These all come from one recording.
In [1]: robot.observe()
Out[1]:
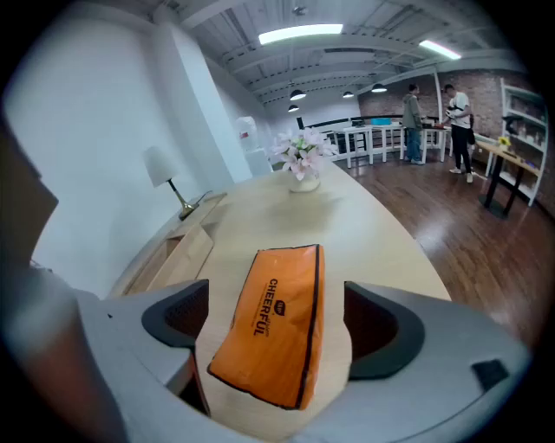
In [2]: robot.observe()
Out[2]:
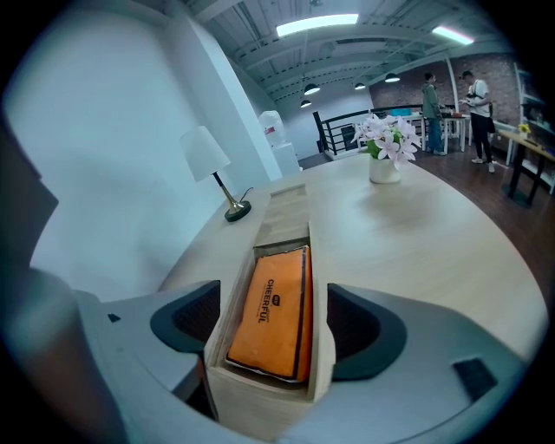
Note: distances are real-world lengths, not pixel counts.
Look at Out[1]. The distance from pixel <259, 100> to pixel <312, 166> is 5723 millimeters.
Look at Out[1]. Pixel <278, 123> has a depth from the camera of 4342 millimeters.
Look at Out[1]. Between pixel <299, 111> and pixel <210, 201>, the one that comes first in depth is pixel <210, 201>.
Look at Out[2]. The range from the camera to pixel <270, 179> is 1072 millimeters.
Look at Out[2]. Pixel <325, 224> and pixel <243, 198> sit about 524 millimeters from each other.
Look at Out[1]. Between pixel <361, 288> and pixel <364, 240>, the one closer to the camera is pixel <361, 288>.
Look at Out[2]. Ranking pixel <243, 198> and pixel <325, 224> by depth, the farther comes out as pixel <243, 198>.
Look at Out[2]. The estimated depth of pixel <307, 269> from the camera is 152 millimeters.
